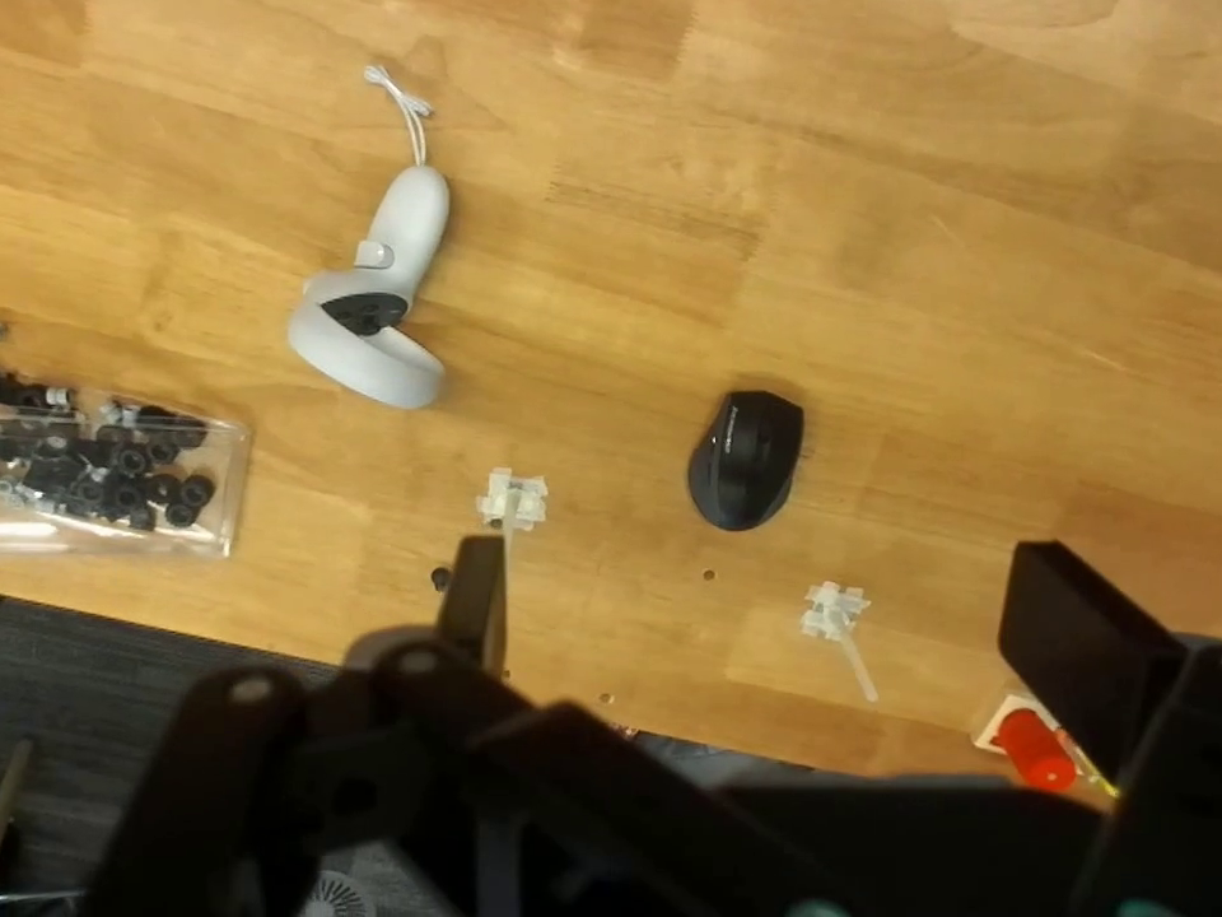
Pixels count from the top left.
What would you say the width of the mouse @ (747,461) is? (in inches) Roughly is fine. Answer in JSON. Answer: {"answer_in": 3}
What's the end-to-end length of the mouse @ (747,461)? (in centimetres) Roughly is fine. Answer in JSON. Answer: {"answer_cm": 10}
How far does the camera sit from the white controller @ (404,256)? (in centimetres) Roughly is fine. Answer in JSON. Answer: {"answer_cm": 54}
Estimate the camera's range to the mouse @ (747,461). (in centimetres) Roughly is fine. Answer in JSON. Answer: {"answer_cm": 61}
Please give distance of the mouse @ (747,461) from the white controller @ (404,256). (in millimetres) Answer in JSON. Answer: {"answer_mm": 254}
